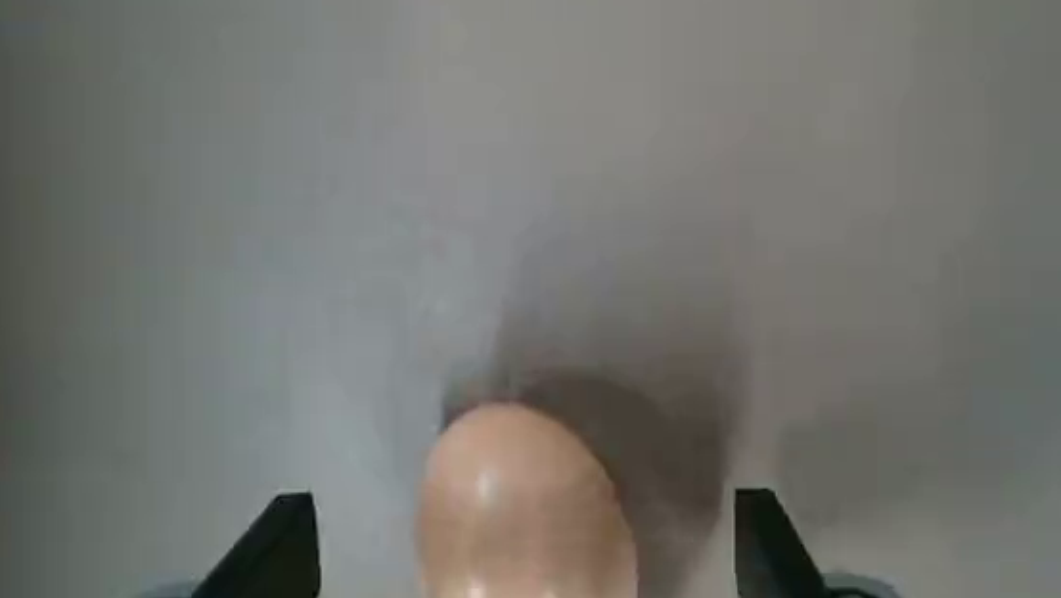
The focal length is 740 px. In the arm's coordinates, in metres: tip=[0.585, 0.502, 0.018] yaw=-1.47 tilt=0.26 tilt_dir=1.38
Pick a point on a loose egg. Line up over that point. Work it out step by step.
Loose egg: pixel (529, 547)
Going straight down, the gripper lands at: (532, 498)
Error right in the image ≈ 0.006 m
Error up in the image ≈ -0.001 m
Image right, in the arm's axes = (cos(yaw), sin(yaw)) = (cos(-1.47), sin(-1.47)) = (0.101, -0.995)
Image up, in the arm's axes = (-sin(yaw), cos(yaw)) = (0.995, 0.101)
Move = error right × image right + error up × image up = 0.006 × (0.101, -0.995) + (-0.001) × (0.995, 0.101) = (0.000, -0.006) m
New position = tip + move = (0.585, 0.502) + (0.000, -0.006) = (0.585, 0.496) m
Length of the move = √(0.000² + (-0.006)²) = 0.006 m
Lined up to begin with (within 0.02 m)? 0.006 < 0.02, so yes
